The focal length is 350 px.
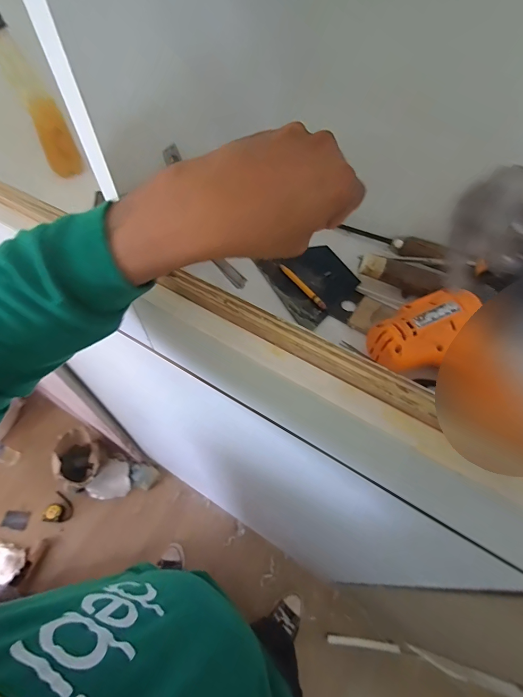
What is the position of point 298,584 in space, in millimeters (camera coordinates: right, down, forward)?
(132, 844, 1254)

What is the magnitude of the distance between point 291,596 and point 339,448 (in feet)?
3.980

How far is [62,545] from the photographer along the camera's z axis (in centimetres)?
133.2

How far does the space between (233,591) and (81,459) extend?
801 millimetres

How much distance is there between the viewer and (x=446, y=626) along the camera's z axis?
3.535 ft

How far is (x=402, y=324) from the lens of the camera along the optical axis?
1.107 feet

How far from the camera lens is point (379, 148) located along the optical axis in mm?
437

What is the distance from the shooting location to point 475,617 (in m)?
1.023

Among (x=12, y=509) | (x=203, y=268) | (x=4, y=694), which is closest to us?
(x=4, y=694)

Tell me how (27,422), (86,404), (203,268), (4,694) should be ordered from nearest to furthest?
(4,694), (203,268), (86,404), (27,422)

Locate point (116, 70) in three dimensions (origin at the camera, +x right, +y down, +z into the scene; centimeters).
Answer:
(-9.4, -17.9, 22.6)

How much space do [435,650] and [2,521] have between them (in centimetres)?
160.5

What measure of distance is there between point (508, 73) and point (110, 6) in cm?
40.7

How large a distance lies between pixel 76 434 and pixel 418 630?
4.620 ft

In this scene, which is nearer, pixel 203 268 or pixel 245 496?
pixel 203 268

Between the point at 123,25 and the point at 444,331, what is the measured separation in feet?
1.131

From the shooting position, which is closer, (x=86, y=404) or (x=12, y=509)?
(x=86, y=404)

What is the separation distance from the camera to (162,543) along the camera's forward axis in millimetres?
1358

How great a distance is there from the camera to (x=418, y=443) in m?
0.252

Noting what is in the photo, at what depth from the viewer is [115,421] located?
1.296 meters

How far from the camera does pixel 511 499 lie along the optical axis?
221mm

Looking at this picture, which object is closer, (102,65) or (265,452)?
(102,65)

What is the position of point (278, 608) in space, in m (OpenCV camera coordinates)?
(0.059, 0.896, 1.208)
